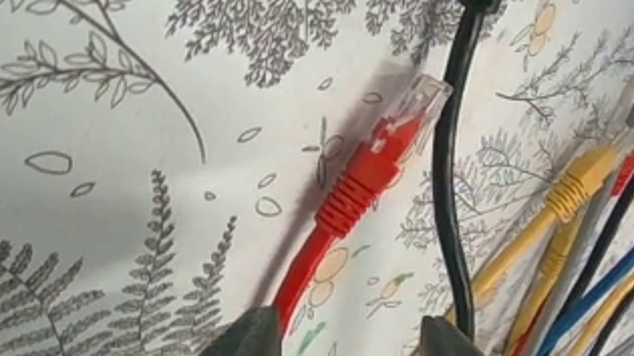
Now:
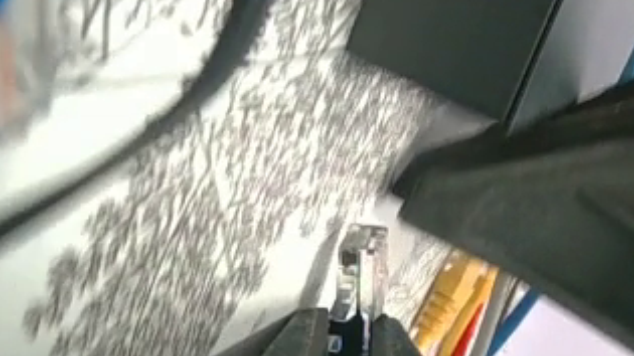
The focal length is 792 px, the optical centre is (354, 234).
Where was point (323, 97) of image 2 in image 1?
out of view
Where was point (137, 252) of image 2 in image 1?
out of view
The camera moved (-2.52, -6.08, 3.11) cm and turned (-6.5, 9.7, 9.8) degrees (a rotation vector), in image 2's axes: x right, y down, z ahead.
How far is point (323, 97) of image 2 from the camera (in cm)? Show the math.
Same point in image 1: out of view, so can't triangulate
Depth by eye ≈ 11.0 cm
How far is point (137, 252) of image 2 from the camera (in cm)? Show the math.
Same point in image 1: out of view, so can't triangulate
Depth by eye ≈ 8.5 cm
